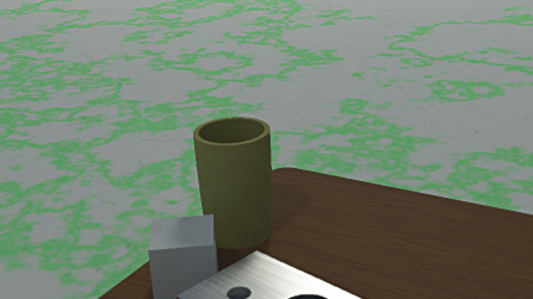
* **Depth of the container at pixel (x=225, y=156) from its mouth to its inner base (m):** 0.06 metres
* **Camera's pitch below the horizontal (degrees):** 23 degrees
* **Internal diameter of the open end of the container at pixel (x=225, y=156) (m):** 0.04 metres
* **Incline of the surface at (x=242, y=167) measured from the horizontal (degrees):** 89 degrees
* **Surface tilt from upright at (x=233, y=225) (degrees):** 3 degrees
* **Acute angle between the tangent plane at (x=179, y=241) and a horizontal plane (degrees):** 1 degree
